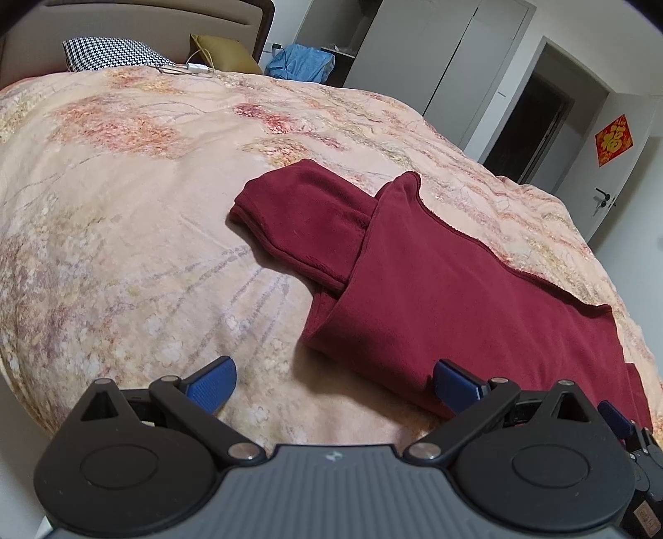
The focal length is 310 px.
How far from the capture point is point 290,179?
0.229m

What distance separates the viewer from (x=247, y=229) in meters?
0.207

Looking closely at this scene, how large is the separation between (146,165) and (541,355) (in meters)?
0.380

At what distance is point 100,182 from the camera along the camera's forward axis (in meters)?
0.184

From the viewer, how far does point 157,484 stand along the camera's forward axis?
1.69 inches

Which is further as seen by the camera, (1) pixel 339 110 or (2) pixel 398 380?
(1) pixel 339 110

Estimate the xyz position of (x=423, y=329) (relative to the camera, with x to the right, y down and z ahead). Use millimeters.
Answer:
(51, 25, 177)

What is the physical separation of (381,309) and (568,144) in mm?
4429

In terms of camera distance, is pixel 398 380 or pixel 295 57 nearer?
pixel 398 380

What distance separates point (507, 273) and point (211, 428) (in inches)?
13.71

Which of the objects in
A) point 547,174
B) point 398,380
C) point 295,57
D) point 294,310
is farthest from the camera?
point 547,174

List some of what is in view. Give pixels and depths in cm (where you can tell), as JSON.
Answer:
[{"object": "floral bedspread", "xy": [124, 199], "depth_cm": 18.1}, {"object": "dark red sweatshirt", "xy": [448, 299]}]

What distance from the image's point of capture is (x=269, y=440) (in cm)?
12.7

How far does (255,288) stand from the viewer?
6.91 inches

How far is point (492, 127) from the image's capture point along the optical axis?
7.583ft

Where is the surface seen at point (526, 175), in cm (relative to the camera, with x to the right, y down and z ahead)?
(271.4, -161.5, 360.7)

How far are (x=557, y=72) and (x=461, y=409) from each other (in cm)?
419.3

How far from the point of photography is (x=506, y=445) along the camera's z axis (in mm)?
56
